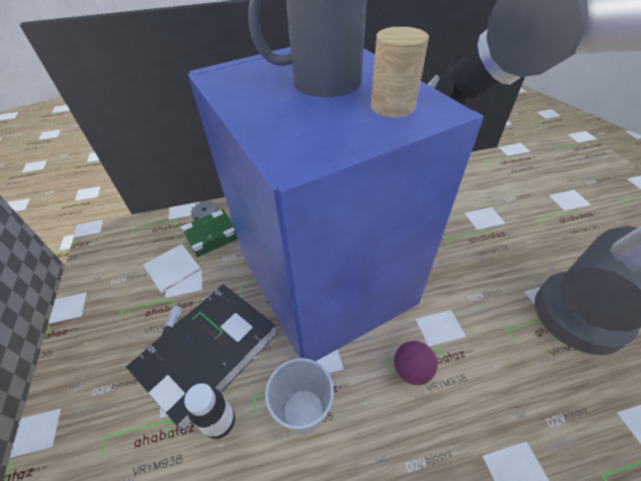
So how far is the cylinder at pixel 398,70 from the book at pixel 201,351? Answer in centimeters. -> 42.5cm.
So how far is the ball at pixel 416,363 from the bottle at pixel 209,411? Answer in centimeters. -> 25.2cm.
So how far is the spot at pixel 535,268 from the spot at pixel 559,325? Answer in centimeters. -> 13.0cm.
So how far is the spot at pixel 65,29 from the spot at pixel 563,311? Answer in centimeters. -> 101.2cm.
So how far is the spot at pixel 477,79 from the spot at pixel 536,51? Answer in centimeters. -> 9.0cm.
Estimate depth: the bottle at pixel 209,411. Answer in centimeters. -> 39.3cm.
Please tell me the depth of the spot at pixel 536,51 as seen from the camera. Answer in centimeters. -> 38.1cm.
